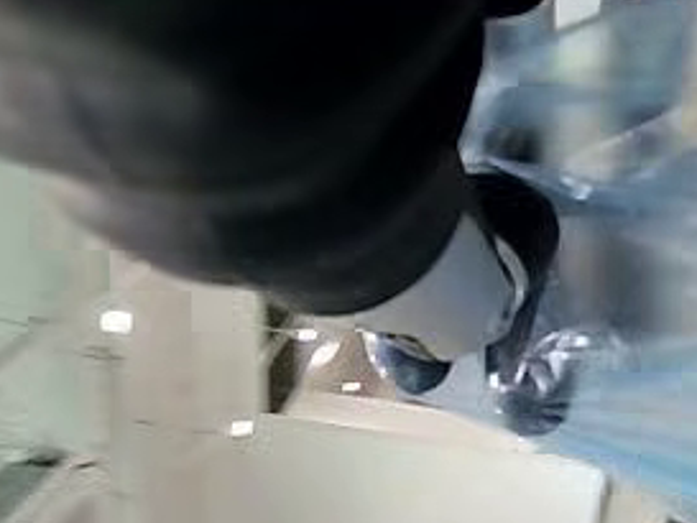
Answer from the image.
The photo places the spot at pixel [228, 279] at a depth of 3 in.
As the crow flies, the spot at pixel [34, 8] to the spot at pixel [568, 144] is 4 in.
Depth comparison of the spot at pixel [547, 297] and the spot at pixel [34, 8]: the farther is the spot at pixel [547, 297].
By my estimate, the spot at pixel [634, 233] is 6 in from the camera.
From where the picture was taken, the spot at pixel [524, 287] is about 4 in away.
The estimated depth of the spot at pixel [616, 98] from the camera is 6 in.
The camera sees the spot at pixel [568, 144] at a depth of 6 in.
